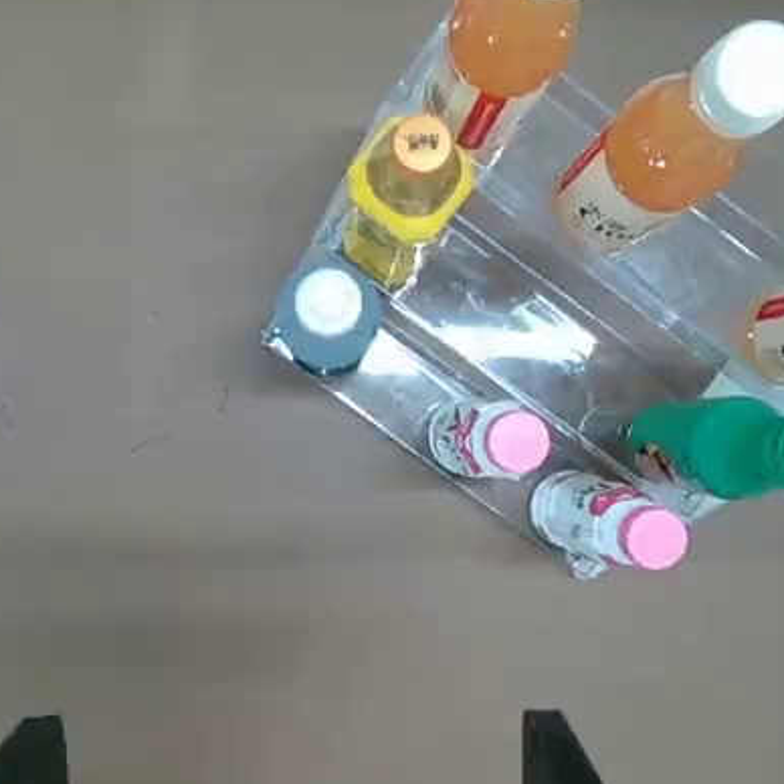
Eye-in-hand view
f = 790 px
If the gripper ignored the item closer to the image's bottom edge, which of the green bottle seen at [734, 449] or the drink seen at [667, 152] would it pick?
The drink.
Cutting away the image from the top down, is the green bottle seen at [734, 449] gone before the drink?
No.
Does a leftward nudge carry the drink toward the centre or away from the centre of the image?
Toward the centre.
